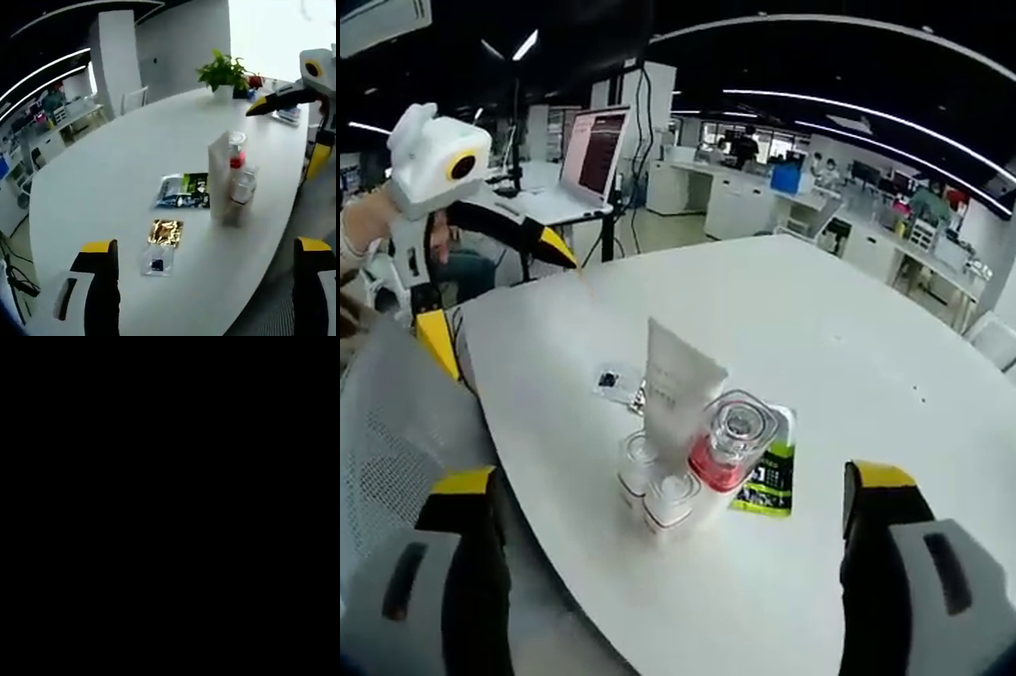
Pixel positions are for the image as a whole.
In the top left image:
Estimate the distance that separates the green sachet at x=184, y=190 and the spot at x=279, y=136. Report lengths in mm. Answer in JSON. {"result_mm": 463}
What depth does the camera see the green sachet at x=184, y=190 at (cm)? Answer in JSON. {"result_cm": 37.3}
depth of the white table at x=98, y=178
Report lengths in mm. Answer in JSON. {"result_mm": 506}
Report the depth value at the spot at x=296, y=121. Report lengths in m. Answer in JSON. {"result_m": 0.559}
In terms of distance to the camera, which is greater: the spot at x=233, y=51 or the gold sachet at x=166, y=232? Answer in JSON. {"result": "spot at x=233, y=51"}
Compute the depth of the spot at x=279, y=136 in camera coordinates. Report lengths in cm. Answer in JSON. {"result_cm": 49.7}
